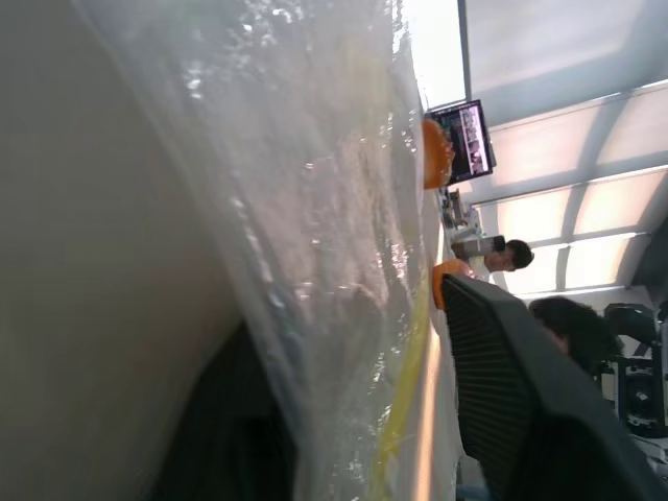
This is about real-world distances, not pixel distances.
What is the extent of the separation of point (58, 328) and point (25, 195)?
1.9cm

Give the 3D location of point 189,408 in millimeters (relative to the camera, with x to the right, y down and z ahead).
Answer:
(-24, 26, 67)

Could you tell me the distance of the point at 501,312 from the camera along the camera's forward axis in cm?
7.6

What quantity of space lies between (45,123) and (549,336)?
88 mm

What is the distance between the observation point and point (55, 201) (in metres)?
0.058

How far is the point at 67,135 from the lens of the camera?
61mm

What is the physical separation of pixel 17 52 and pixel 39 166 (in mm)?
16

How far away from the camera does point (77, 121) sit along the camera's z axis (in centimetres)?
6.3

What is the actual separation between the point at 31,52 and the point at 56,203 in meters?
0.022

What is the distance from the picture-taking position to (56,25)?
2.44 inches

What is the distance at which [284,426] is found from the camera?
6.9cm

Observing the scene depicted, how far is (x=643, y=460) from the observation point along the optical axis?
67mm

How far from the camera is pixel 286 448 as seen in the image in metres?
0.069

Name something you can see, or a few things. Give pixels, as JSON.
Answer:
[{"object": "person", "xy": [511, 254]}]

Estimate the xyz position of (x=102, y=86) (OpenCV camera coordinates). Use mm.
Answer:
(-38, -28, 68)
